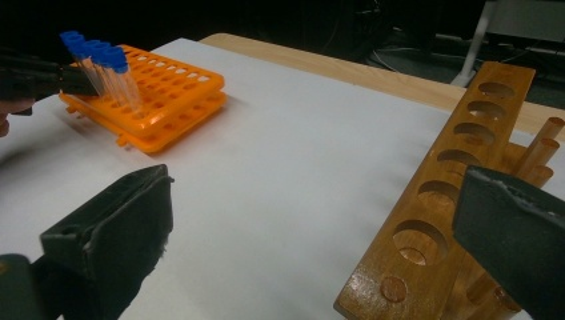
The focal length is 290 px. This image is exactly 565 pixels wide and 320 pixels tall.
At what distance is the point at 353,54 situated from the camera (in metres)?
1.655

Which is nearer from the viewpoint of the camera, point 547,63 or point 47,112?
point 47,112

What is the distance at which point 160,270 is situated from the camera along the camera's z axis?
8.79 inches

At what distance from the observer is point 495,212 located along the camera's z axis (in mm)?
71

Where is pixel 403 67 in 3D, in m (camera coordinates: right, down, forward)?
(0.712, -0.542, 1.696)

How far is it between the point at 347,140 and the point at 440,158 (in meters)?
0.146

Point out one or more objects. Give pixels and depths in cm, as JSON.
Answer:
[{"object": "wooden rack", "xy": [447, 200], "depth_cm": 15.0}]

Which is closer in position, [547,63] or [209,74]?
[209,74]

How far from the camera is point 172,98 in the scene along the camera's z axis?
32.4 centimetres

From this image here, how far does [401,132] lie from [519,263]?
26.3cm

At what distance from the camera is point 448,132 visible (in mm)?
178

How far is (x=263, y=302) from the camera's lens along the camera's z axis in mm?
199

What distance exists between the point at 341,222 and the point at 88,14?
1.133m

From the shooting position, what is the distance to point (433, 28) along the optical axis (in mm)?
1412

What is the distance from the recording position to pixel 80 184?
0.303 meters

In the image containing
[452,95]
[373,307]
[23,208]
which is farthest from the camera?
[452,95]

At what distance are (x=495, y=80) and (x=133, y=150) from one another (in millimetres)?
357

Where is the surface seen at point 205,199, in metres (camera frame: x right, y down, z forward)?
(-0.071, 0.037, 0.271)
